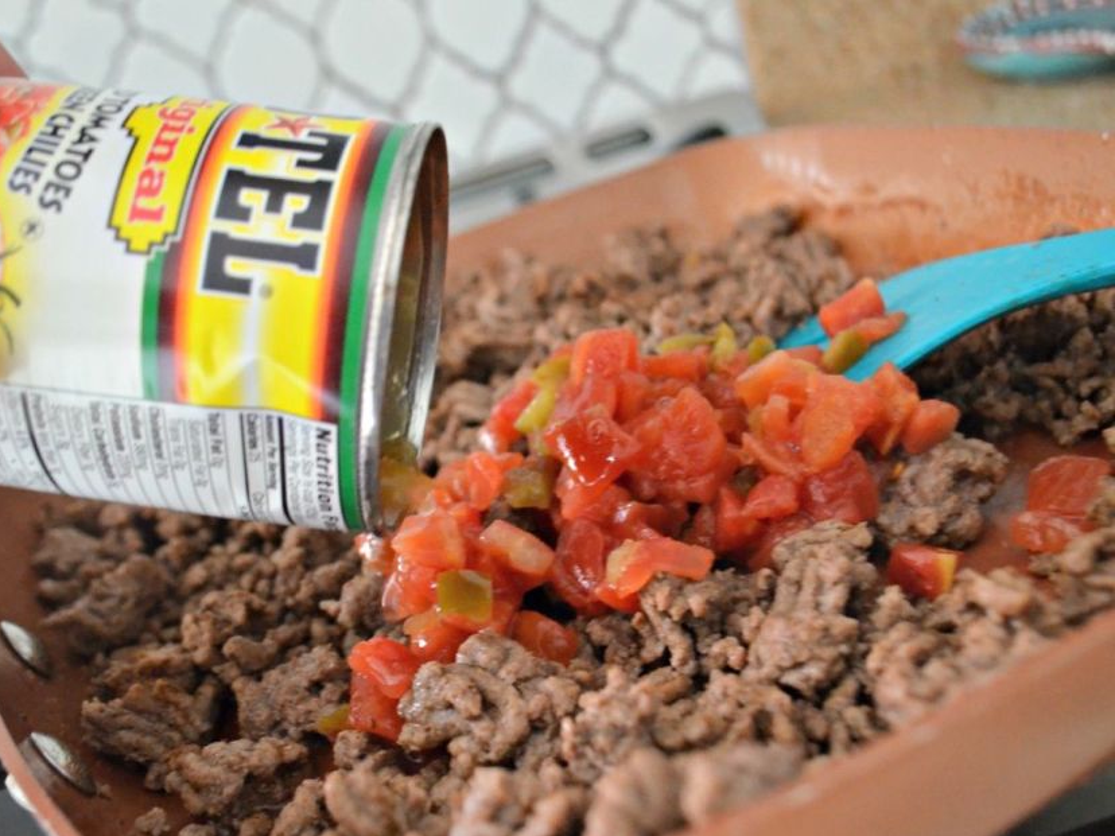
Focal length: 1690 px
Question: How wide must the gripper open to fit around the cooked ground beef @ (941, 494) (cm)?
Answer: Roughly 2.0 centimetres

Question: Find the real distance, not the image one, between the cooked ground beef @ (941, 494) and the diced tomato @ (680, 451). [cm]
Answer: Roughly 4.9 centimetres

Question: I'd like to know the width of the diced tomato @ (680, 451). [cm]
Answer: Roughly 2.0 centimetres

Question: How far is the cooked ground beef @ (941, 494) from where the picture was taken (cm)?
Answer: Roughly 31.7 centimetres

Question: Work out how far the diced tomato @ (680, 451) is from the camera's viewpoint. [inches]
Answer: Roughly 12.7 inches

